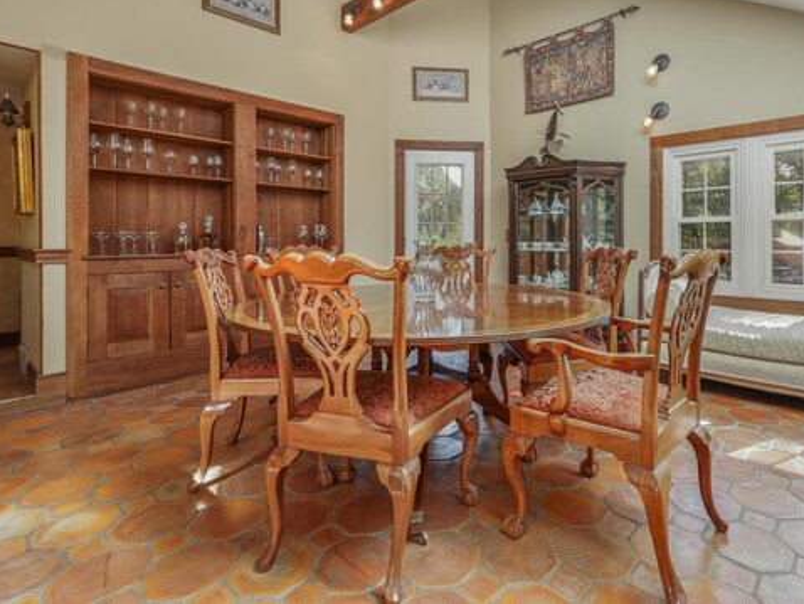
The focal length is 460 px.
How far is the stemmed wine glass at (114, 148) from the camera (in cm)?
332.6
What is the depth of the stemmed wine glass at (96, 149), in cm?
325.2
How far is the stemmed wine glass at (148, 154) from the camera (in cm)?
347.9
